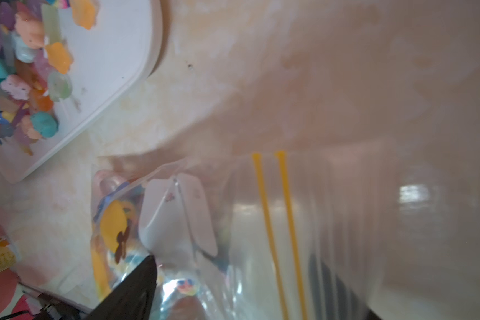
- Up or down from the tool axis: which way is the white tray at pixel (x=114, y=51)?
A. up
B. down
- A. up
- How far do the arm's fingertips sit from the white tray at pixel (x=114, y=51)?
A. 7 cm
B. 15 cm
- B. 15 cm
